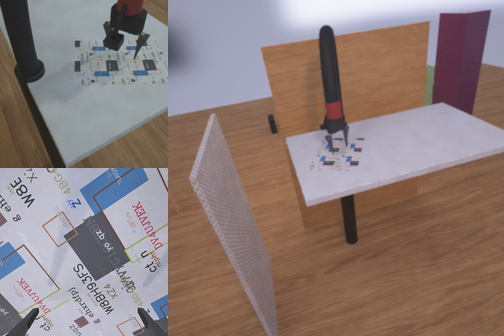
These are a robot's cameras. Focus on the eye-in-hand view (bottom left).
(1) Are my finger tips less than 3cm off from the sheet of paper? Answer yes or no.
Solution: no
